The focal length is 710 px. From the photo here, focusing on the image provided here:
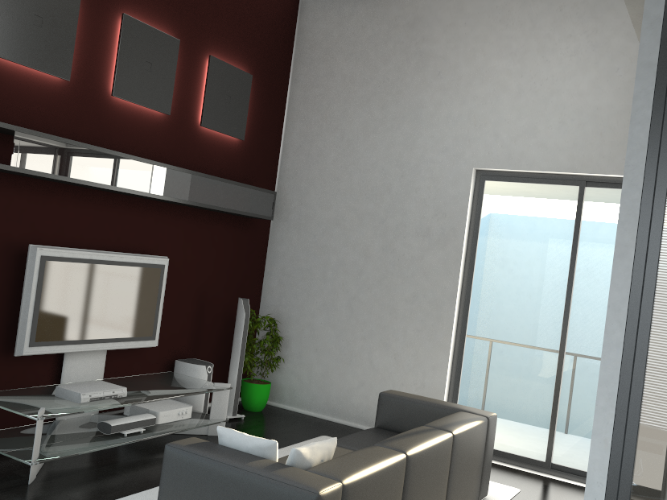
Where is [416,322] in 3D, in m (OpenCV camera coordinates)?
(0.81, 0.71, 7.03)

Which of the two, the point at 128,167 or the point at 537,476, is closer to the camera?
the point at 128,167

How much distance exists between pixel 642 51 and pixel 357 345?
5.65 m

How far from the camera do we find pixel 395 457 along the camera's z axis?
3.85 m

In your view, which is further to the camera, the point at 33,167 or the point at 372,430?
the point at 372,430

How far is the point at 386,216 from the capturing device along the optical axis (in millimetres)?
7265

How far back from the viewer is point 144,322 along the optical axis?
241 inches

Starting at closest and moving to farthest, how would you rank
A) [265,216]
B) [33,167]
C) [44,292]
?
[33,167], [44,292], [265,216]

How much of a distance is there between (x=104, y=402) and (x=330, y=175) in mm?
3515

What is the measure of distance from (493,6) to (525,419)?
154 inches

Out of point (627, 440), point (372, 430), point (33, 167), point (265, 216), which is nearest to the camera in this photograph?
point (627, 440)

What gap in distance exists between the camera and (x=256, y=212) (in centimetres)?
718

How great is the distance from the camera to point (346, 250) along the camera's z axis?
7464mm

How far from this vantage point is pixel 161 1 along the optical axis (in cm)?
615

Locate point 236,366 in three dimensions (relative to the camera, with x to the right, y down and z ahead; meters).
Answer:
(-0.94, 1.13, 6.91)

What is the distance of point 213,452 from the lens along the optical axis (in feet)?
11.4

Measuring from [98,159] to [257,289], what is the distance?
114 inches

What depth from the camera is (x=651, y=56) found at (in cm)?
189

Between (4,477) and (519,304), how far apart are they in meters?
4.47

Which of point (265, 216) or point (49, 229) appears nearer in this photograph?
point (49, 229)

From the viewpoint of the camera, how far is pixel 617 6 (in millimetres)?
6312

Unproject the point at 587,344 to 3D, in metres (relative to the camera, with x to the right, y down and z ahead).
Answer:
(2.26, 0.83, 6.36)

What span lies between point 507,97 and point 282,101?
8.20 feet
